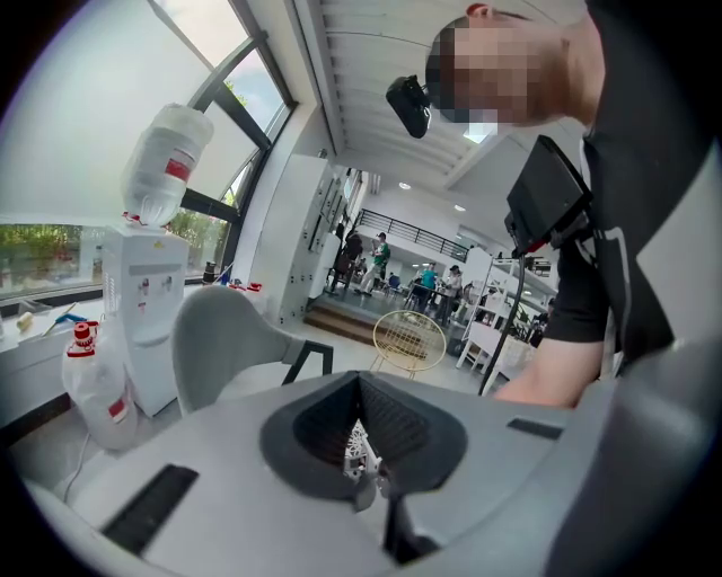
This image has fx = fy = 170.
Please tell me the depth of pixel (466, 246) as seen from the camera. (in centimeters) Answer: 384.6 cm
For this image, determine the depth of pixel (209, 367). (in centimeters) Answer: 28.0 cm
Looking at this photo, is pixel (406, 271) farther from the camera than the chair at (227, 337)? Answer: yes
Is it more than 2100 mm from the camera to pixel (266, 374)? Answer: no
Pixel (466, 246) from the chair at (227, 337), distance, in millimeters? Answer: 4774 mm
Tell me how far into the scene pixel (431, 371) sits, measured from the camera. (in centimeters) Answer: 199.1 cm
